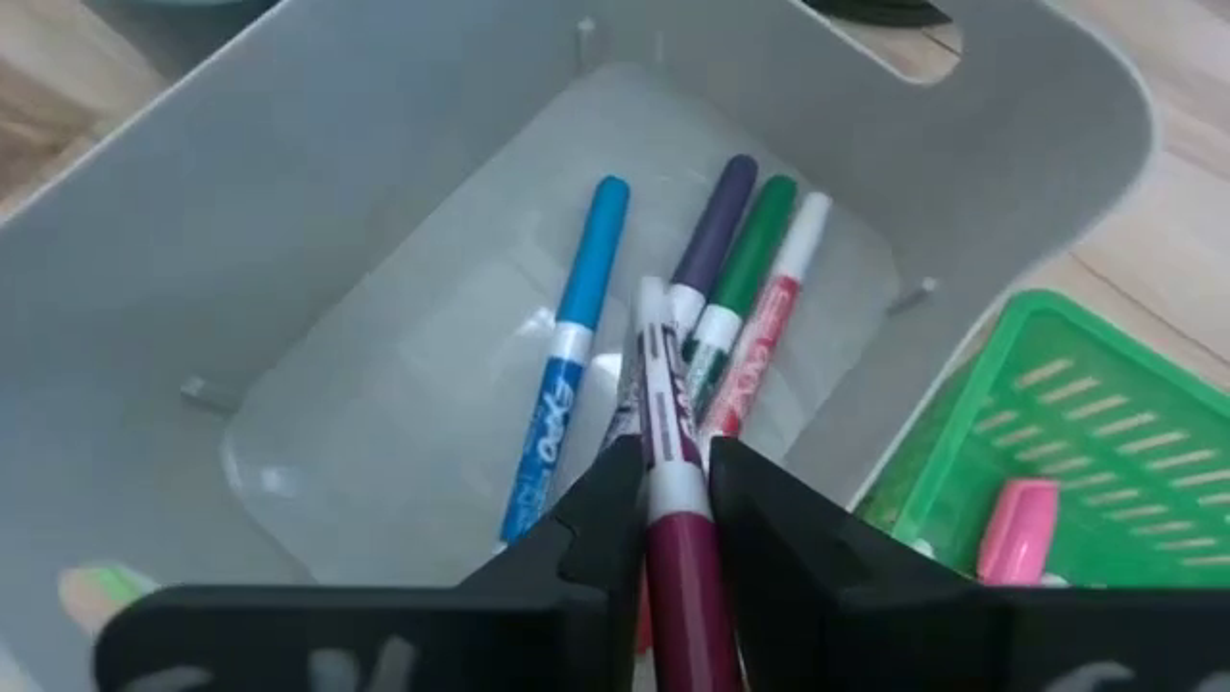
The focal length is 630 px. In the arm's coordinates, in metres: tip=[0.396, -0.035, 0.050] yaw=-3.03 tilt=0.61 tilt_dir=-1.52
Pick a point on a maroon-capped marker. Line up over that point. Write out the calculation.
Maroon-capped marker: pixel (677, 504)
Spot straight below the gripper: (677, 455)
Gap right in the picture ≈ -0.002 m
Gap up in the picture ≈ -0.009 m
Picture right, in the arm's axes = (cos(yaw), sin(yaw)) = (cos(-3.03), sin(-3.03)) = (-0.994, -0.111)
Picture up, in the arm's axes = (-sin(yaw), cos(yaw)) = (0.111, -0.994)
Move = gap right × picture right + gap up × picture up = -0.002 × (-0.994, -0.111) + (-0.009) × (0.111, -0.994) = (0.001, 0.009) m
Target = tip + move = (0.396, -0.035) + (0.001, 0.009) = (0.397, -0.026) m
Distance to move = √(0.001² + 0.009²) = 0.009 m
Lined up before the move (within 0.02 m)? 0.009 < 0.02, so yes
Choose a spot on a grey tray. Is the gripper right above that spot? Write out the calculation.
Grey tray: pixel (289, 229)
Spot straight below the gripper: (677, 455)
Gap right in the picture ≈ -0.085 m
Gap up in the picture ≈ 0.052 m
Picture right, in the arm's axes = (cos(yaw), sin(yaw)) = (cos(-3.03), sin(-3.03)) = (-0.994, -0.111)
Picture up, in the arm's axes = (-sin(yaw), cos(yaw)) = (0.111, -0.994)
Move = gap right × picture right + gap up × picture up = -0.085 × (-0.994, -0.111) + 0.052 × (0.111, -0.994) = (0.090, -0.042) m
Target = tip + move = (0.396, -0.035) + (0.090, -0.042) = (0.486, -0.077) m
Distance to move = √(0.090² + (-0.042)²) = 0.099 m
Lined up (within 0.02 m)? 0.099 ≥ 0.02, so no
